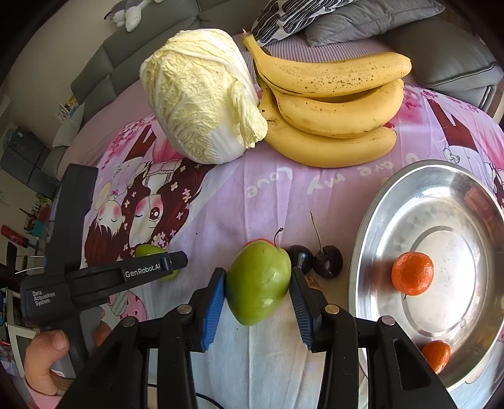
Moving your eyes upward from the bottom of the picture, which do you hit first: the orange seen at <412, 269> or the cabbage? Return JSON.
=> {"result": "the orange"}
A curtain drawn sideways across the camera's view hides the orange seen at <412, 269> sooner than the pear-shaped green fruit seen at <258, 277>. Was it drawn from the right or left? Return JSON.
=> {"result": "right"}
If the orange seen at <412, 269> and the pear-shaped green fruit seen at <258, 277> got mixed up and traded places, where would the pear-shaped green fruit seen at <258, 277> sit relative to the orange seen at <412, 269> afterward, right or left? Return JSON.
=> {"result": "right"}
